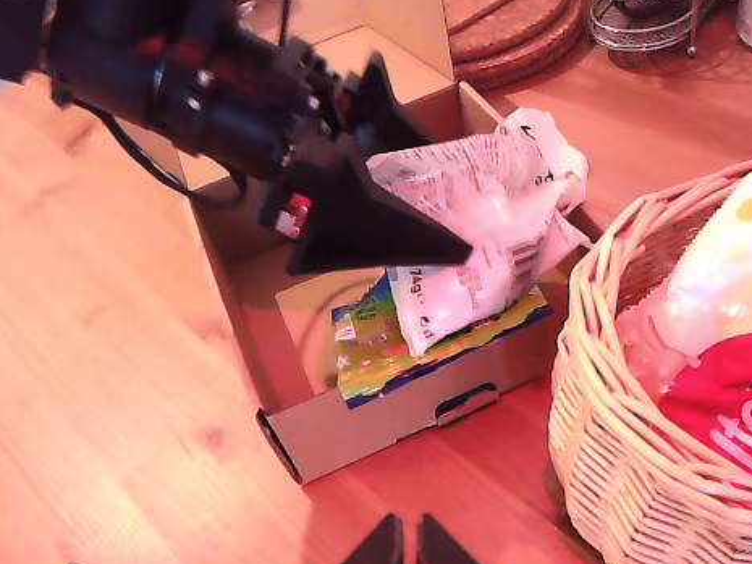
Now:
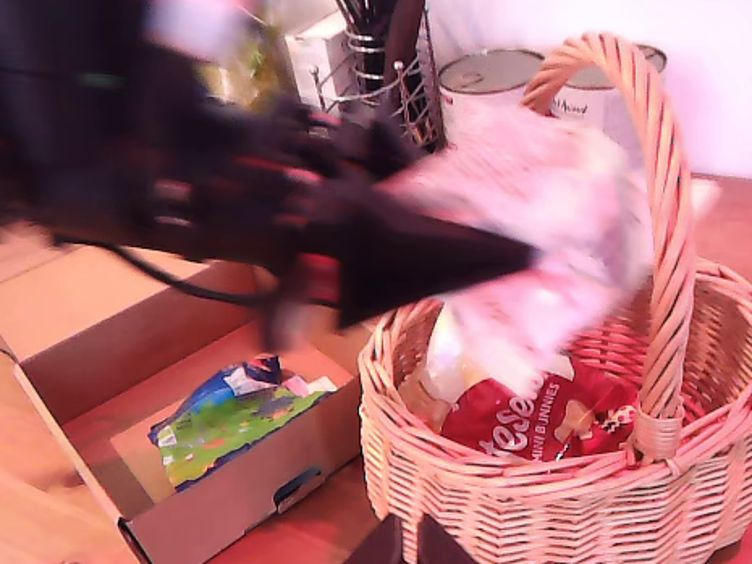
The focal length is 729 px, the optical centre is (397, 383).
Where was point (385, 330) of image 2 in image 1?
[617, 237]
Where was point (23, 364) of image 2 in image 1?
[193, 196]
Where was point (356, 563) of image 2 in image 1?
on the gripper
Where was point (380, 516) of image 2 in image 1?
[562, 479]
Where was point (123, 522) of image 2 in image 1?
[262, 415]
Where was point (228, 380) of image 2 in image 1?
hidden
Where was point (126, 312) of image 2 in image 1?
hidden
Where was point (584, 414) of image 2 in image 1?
out of view
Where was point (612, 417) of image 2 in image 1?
out of view
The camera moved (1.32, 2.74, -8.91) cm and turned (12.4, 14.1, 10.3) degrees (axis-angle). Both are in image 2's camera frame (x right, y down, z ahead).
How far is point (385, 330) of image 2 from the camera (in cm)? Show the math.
Match in image 1: (617, 237)
Lens distortion: small
Without the rotation = (617, 237) rotated by (-12.4, -14.1, -10.3) degrees = (415, 380)
Parallax in y = 380 - 330 = 50 px
Pixels from centre = 380 - 383 = -3 px
Depth = (focal length * move down - pixels from centre * move ahead) / parallax = (729 * 2.74 - (-3) * (-8.91)) / 50 = (1997.46 - 26.73) / 50 = 1970.73 / 50 = 39.4 cm
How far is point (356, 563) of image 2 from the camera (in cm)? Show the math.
Match in image 1: it moves with the camera, so can't triangulate
Depth ≈ 10.9 cm
